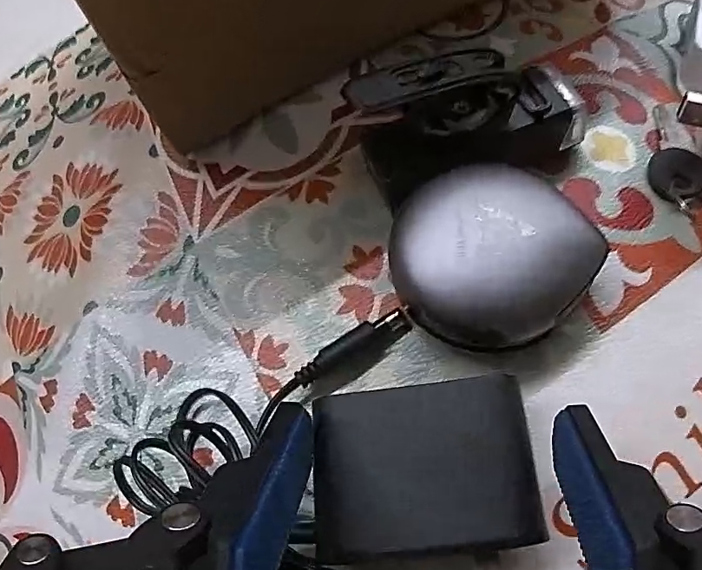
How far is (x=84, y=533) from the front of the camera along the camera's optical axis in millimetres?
148

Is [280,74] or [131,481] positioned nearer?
[131,481]

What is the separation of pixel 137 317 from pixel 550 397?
134 millimetres

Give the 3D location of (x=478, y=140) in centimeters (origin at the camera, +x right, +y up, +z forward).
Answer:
(3.6, 4.2, 14.6)

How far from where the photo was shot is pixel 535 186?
0.136 m

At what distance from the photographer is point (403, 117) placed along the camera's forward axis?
14.4 cm

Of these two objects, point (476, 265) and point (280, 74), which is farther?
point (280, 74)

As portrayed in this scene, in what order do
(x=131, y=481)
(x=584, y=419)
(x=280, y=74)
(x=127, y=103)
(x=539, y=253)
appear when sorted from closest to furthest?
1. (x=584, y=419)
2. (x=539, y=253)
3. (x=131, y=481)
4. (x=280, y=74)
5. (x=127, y=103)

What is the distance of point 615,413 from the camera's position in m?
0.132

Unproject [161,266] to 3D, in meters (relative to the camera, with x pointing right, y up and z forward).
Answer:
(-0.066, 0.006, 0.179)

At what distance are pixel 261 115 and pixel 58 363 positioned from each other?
4.68 inches

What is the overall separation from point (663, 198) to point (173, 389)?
0.171m

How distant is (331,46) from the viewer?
0.574ft

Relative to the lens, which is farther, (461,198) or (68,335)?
(68,335)

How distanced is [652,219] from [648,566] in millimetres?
123

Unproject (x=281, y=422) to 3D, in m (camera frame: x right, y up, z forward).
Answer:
(-0.015, -0.029, 0.109)

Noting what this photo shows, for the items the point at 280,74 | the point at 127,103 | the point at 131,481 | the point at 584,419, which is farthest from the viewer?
the point at 127,103

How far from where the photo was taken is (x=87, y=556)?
0.073m

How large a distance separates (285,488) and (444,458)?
0.120 ft

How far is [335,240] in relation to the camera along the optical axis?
0.169 meters

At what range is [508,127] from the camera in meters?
0.148

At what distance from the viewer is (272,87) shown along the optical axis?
17.8cm

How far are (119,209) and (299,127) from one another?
76 millimetres
